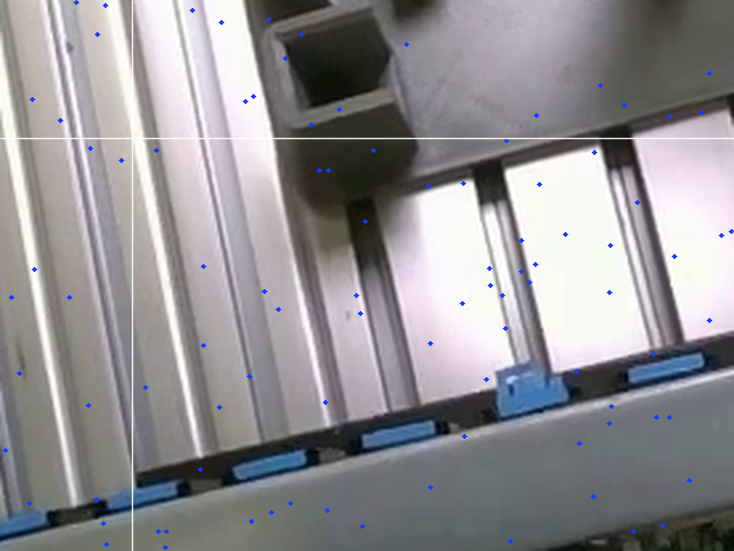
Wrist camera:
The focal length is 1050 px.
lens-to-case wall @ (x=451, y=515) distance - 12.8cm
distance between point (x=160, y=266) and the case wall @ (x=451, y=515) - 21.3cm
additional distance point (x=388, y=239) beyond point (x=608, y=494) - 18.8cm
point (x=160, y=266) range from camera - 32.5cm
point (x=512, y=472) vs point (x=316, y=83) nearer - point (x=512, y=472)
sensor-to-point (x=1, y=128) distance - 34.4cm
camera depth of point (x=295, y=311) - 31.5cm
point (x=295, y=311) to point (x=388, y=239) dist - 3.5cm
